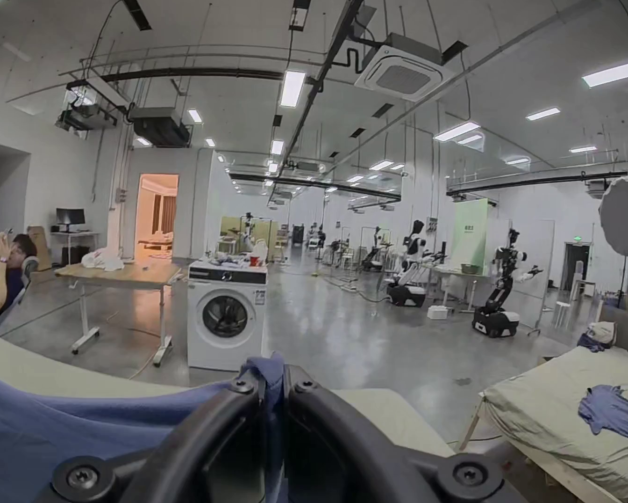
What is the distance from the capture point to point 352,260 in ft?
27.066

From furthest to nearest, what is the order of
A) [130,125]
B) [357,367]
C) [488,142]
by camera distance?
[488,142]
[130,125]
[357,367]

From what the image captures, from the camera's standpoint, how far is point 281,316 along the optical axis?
358.6 cm

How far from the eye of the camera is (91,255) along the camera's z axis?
1726 millimetres

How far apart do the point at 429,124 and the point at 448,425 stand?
290.73 inches

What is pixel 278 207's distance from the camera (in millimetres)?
8150

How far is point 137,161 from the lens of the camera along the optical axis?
5.760 m

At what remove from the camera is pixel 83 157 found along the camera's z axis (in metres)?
4.540

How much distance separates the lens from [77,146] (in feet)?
13.903

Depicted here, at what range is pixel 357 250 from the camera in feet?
27.000

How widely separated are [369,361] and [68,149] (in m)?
7.119

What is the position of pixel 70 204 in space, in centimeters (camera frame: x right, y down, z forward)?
(-558.5, -113.9, 433.0)

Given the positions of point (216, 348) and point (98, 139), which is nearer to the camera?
point (216, 348)

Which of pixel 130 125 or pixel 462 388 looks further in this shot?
pixel 130 125

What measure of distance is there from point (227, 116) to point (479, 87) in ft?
25.418

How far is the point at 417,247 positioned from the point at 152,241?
6507 mm

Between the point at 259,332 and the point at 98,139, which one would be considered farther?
the point at 98,139

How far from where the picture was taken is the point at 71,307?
7.749 feet

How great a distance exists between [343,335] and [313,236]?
5.475 metres

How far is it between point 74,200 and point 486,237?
8.866m

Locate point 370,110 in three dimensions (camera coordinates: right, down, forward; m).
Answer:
(1.897, -4.427, 7.613)

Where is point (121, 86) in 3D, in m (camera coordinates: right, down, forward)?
(-4.540, -4.112, 4.478)

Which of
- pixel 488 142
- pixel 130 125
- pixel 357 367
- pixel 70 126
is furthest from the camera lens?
pixel 488 142
